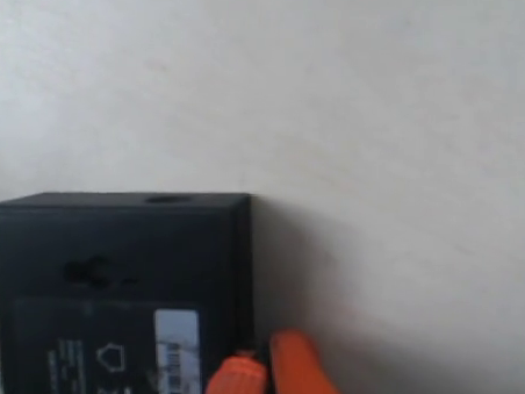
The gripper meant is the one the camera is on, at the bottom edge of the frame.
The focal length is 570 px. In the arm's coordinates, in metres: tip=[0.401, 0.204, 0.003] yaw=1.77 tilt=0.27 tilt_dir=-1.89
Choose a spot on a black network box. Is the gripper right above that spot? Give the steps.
Black network box: pixel (122, 292)
Where the gripper would land: (290, 350)
Error right in the image: about -0.027 m
Error up in the image: about 0.023 m
Image right, in the arm's axes = (cos(yaw), sin(yaw)) = (cos(1.77), sin(1.77)) = (-0.198, 0.980)
Image up, in the arm's axes = (-sin(yaw), cos(yaw)) = (-0.980, -0.198)
Move = error right * image right + error up * image up = -0.027 * (-0.198, 0.980) + 0.023 * (-0.980, -0.198) = (-0.017, -0.031) m
Goal = tip + move = (0.401, 0.204) + (-0.017, -0.031) = (0.384, 0.173) m
Distance to move = sqrt((-0.017)^2 + (-0.031)^2) = 0.035 m
Lined up (within 0.02 m)? 0.035 >= 0.02, so no
